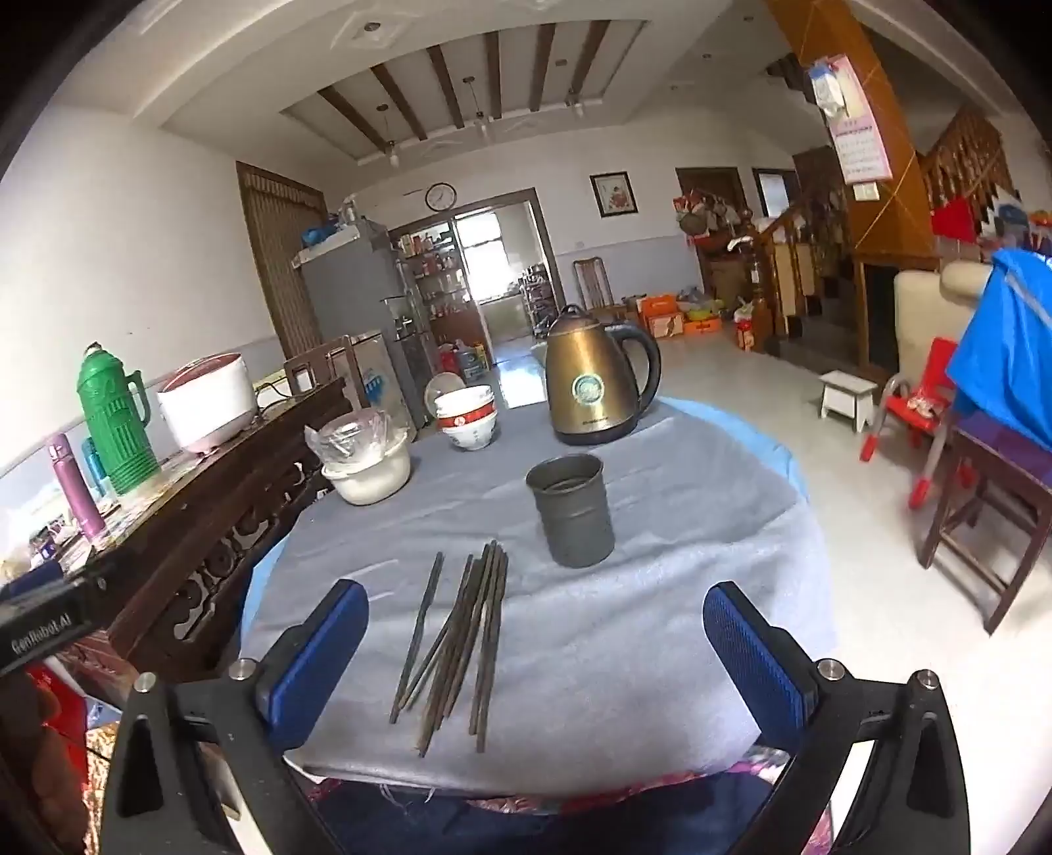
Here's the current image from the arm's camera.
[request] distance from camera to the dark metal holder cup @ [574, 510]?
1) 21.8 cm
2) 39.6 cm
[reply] 2
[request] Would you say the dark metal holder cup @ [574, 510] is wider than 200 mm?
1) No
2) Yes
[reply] 1
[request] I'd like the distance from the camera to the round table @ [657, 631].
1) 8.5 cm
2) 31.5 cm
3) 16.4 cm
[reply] 2
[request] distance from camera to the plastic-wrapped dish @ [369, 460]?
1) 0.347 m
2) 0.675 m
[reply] 2
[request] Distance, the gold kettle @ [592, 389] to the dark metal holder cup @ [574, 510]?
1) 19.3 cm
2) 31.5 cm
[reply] 2
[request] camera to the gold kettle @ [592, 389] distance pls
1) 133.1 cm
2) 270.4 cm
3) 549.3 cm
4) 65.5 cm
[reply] 4
